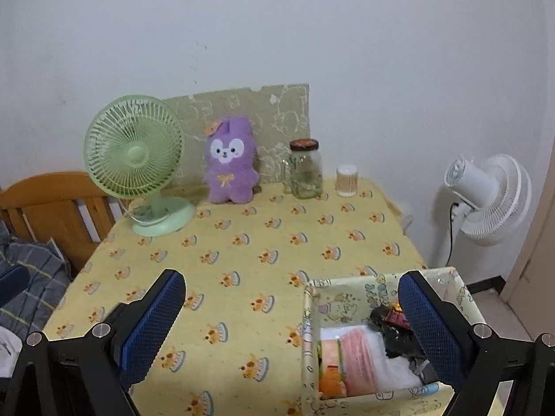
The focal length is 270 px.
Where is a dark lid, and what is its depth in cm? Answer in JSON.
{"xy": [304, 144], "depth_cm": 64.7}
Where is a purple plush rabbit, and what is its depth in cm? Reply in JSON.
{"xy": [230, 176], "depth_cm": 66.8}
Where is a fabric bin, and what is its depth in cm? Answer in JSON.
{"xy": [348, 299], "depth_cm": 31.0}
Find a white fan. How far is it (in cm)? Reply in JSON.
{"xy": [492, 190], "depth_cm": 62.4}
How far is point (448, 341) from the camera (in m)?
0.066
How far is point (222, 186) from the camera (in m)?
0.676
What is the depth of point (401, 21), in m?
0.597
